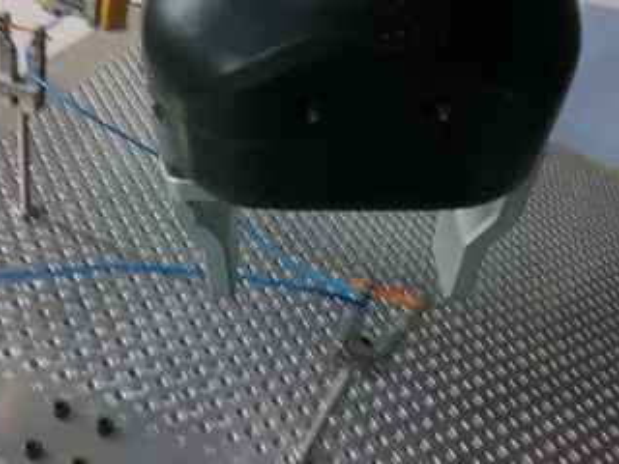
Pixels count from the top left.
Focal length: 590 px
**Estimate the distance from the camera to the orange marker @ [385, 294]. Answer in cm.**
Approximately 53.3 centimeters

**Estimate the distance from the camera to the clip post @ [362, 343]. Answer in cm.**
Approximately 48.4 centimeters

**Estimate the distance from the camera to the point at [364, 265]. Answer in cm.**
Approximately 55.9 centimeters

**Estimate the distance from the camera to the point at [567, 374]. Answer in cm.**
Approximately 52.5 centimeters

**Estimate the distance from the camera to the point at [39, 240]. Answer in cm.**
Approximately 47.0 centimeters

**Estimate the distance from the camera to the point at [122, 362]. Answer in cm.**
Approximately 40.7 centimeters

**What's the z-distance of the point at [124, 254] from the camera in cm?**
Approximately 48.5 centimeters

